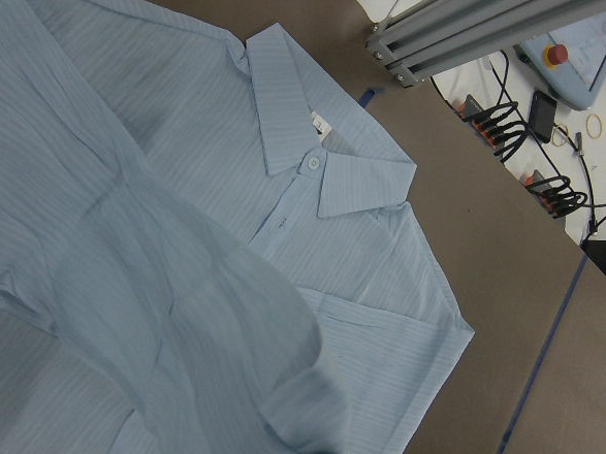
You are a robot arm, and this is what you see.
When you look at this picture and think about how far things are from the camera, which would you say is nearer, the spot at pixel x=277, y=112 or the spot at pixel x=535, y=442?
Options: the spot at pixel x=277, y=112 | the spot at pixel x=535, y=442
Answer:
the spot at pixel x=277, y=112
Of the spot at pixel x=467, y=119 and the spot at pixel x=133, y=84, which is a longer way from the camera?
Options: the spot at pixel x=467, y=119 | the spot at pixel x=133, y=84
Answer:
the spot at pixel x=467, y=119
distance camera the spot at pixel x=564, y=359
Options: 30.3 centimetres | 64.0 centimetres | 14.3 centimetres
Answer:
64.0 centimetres
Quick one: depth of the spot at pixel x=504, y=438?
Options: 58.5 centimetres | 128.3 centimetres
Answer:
58.5 centimetres
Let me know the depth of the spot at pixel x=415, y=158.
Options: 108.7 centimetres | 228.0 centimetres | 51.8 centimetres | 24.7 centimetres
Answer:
51.8 centimetres
